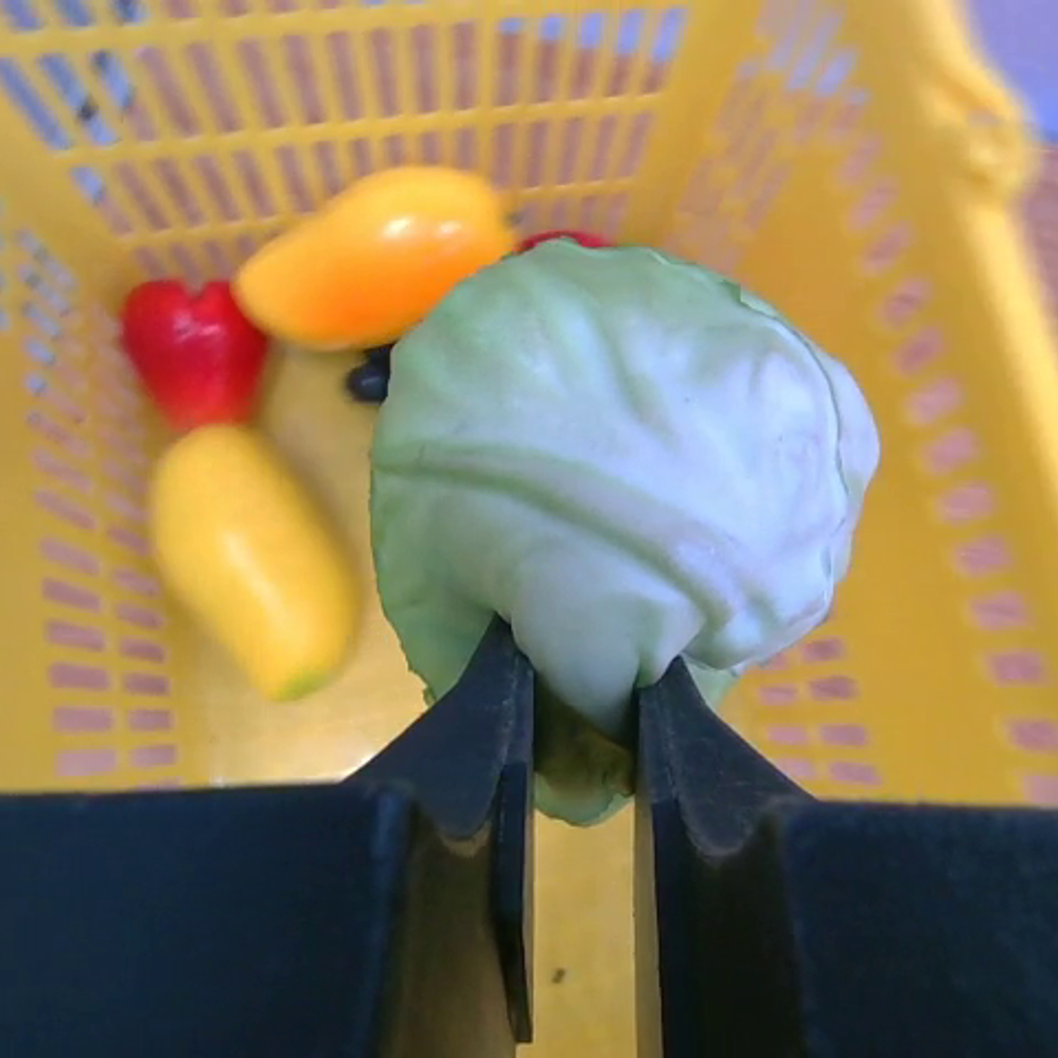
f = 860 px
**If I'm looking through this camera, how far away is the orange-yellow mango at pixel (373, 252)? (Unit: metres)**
0.345 metres

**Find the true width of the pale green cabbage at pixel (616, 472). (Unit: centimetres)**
7.6 centimetres

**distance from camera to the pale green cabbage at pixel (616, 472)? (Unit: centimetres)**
11.7 centimetres

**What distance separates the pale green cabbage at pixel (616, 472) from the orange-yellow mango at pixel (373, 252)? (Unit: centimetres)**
26.8 centimetres

